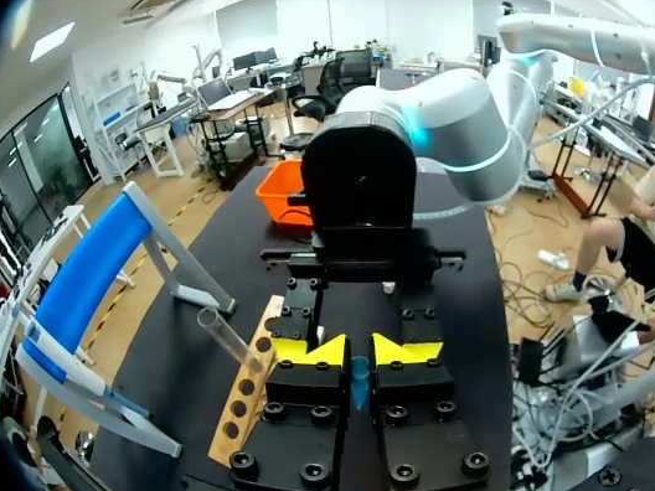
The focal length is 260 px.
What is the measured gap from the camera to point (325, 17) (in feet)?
11.698

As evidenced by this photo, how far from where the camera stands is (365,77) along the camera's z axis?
2644 mm

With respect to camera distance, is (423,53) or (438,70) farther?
(423,53)

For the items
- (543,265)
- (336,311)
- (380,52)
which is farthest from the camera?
(380,52)

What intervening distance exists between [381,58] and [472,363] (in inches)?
154.44

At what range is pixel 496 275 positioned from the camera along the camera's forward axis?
1.386 feet

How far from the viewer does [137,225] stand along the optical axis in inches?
11.65

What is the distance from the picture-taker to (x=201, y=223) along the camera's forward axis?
78.70 inches

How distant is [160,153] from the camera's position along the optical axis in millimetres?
3557

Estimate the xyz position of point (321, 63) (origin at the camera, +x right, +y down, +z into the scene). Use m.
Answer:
(-0.161, -2.685, 3.242)

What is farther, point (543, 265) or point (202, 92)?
point (202, 92)

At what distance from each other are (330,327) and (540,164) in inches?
117.52

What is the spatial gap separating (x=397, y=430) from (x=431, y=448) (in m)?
0.014

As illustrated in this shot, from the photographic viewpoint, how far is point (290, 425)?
0.257 ft

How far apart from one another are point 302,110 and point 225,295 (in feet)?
7.026

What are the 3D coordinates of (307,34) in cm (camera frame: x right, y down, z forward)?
(-54.1, -408.2, 389.7)

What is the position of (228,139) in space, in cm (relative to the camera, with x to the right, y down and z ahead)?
(-104.0, -107.3, 242.9)

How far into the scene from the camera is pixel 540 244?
4.426 ft

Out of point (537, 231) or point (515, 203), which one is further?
point (515, 203)

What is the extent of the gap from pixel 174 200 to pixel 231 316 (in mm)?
2461

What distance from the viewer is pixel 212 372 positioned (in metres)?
0.369

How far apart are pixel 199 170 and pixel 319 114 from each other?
168.1 cm

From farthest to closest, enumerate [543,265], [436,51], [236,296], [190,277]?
[436,51] > [543,265] > [190,277] > [236,296]
